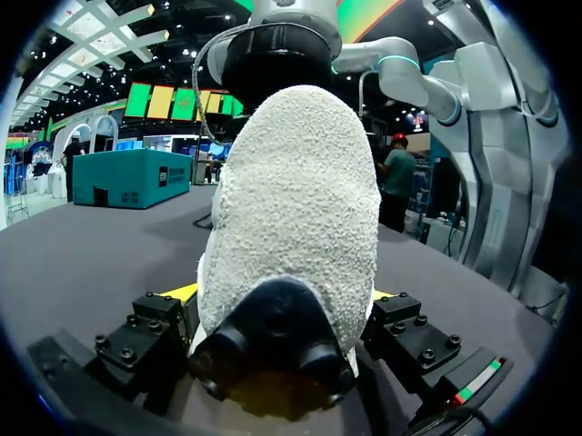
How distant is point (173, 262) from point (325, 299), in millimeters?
The distance is about 181 mm.
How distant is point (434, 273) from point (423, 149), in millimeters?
The distance is about 4480 mm.
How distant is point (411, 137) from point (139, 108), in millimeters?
The distance is about 7213 mm.
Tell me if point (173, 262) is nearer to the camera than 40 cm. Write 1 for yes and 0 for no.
1
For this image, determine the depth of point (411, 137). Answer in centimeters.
It's about 359.8 cm away.
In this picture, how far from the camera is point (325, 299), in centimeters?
The depth is 5.4 cm.
